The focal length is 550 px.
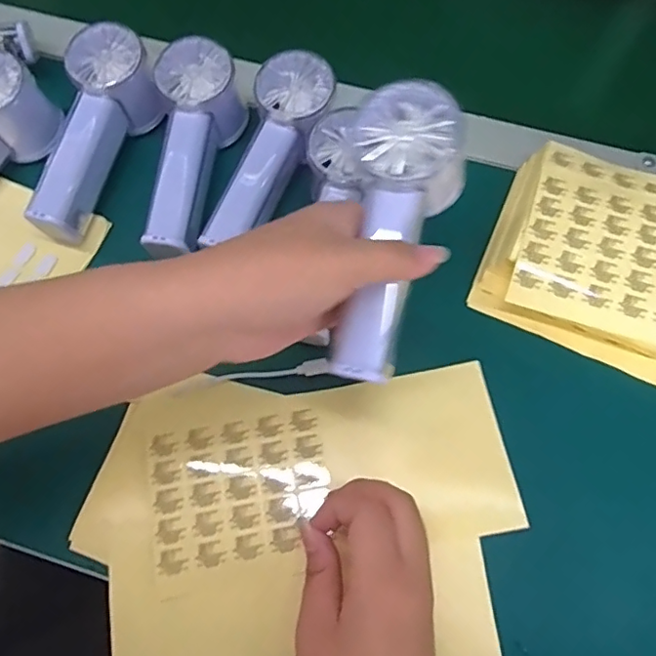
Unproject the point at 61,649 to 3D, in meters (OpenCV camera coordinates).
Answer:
(-0.205, 0.247, 0.420)

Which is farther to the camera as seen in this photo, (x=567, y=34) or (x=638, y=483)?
(x=567, y=34)

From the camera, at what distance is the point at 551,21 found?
2.193 feet

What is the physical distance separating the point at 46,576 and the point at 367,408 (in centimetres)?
30.9

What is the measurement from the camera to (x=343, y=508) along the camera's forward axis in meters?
0.294

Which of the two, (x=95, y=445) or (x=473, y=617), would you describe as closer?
(x=473, y=617)

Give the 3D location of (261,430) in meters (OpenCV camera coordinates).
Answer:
(-0.042, 0.064, 0.345)

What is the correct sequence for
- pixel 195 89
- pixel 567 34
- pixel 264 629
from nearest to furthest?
1. pixel 264 629
2. pixel 195 89
3. pixel 567 34

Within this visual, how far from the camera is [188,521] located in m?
0.323

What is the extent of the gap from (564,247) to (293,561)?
0.260 metres

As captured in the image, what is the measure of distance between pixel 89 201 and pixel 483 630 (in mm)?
372

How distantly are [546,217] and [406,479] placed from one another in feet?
0.636

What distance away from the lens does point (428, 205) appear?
0.988 feet

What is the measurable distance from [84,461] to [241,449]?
0.099 m

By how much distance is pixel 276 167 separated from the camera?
1.235 ft

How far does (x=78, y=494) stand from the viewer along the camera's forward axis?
13.17 inches

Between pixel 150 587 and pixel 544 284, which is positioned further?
pixel 544 284

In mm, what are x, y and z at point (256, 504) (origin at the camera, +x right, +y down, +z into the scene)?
(-43, 106, 329)

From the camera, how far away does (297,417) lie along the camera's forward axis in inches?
13.73

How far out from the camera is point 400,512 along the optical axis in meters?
0.285

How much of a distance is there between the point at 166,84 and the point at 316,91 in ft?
0.343

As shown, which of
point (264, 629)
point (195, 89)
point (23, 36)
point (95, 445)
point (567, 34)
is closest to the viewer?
point (264, 629)

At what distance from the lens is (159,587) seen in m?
0.313
